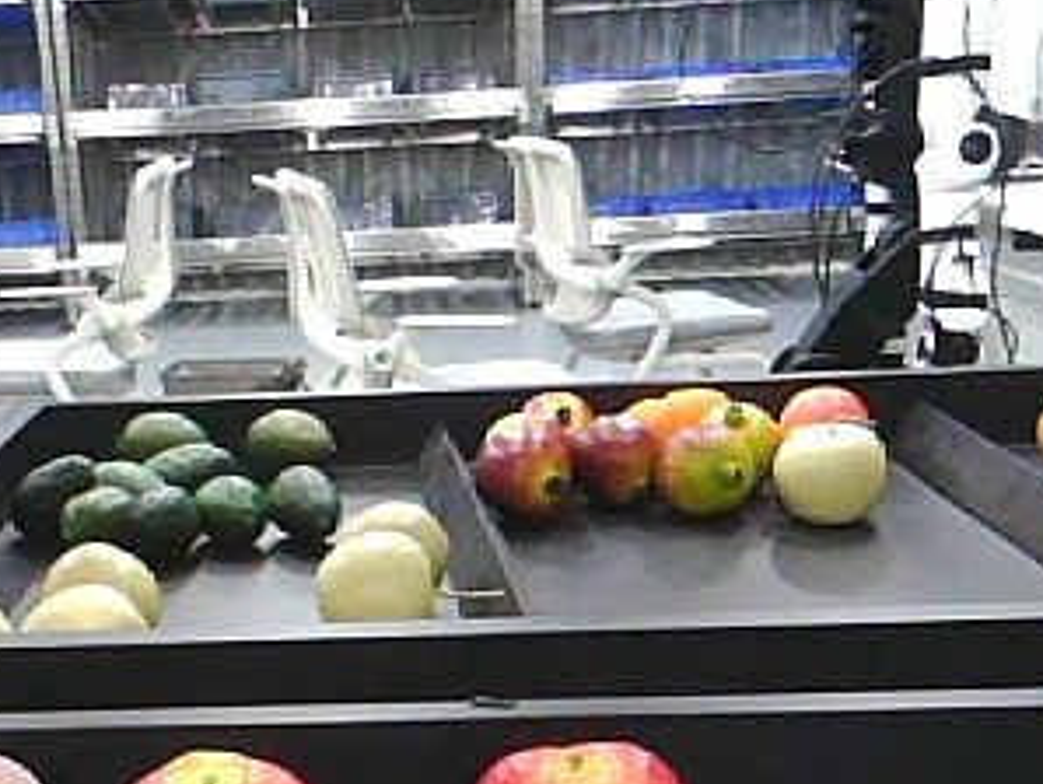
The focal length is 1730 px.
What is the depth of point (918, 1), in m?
2.21
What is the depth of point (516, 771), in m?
0.73
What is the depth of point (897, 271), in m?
2.35
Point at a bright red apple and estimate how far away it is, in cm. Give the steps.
Location: (614, 449)
Edge pixels: (614, 414), (614, 502)
Span in the image = 502 - 414 = 88 px
Physical span ≈ 7.4 cm
Distance = focal length · physical span / span in the image = 1730 · 7.4 / 88 = 145.5 cm
